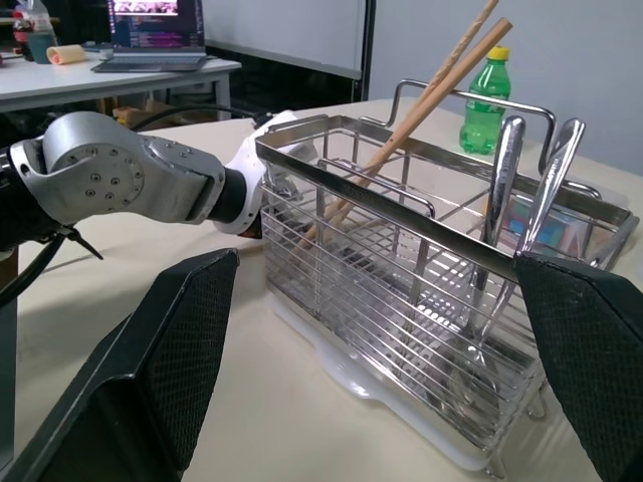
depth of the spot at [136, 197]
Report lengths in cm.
Roughly 27.8cm.
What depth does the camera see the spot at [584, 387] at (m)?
It's roughly 0.072m from the lens.
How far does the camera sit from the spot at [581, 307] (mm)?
The spot at [581, 307] sits about 73mm away.
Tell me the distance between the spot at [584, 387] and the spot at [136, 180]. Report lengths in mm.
It comes to 271mm.
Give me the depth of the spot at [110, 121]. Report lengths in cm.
I'd estimate 26.4cm.
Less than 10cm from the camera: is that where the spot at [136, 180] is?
No
